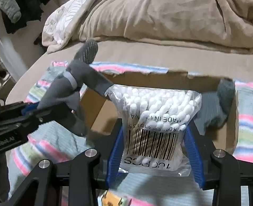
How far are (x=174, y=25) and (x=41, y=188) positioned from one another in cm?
47.0

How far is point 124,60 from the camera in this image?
481 millimetres

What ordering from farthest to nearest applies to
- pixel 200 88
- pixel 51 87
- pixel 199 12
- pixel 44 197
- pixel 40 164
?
pixel 199 12 > pixel 200 88 > pixel 51 87 > pixel 40 164 > pixel 44 197

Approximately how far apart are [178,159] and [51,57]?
73.7 cm

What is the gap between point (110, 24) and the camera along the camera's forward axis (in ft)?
1.74

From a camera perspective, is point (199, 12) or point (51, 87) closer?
point (51, 87)

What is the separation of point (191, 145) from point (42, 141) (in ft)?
1.01

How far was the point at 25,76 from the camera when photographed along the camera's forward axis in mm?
671

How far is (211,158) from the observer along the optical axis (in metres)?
0.07

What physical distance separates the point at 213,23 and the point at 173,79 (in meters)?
0.24

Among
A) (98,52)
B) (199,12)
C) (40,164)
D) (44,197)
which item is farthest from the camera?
(98,52)

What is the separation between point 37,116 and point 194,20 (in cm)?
42.0

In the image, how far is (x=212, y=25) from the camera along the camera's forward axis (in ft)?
1.13

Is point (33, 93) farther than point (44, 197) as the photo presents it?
Yes

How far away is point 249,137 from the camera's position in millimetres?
200

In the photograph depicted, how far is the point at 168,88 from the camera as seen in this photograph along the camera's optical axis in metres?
0.27

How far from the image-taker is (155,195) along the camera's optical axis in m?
0.22

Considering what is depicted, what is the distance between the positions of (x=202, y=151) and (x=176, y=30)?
1.392 ft

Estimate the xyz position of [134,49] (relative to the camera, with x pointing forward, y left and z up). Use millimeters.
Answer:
(505, -21, 171)

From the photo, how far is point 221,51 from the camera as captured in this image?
0.38 meters

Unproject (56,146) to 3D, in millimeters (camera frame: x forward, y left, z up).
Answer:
(301, 142, -89)

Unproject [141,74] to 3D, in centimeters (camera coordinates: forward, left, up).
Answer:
(28.2, -2.6, 5.0)

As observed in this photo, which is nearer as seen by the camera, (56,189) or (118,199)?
(56,189)
